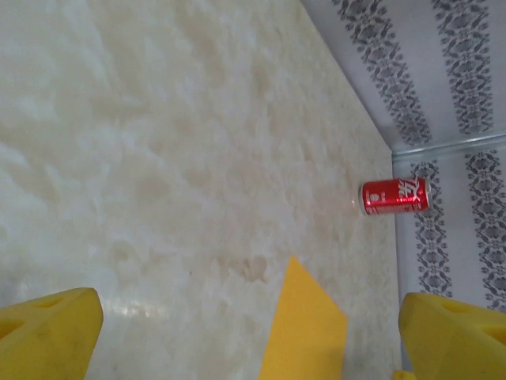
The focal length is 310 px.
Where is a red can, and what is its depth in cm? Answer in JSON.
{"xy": [394, 195], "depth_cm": 55.8}
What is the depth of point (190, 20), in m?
0.283
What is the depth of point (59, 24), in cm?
18.8
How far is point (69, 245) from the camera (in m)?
0.176
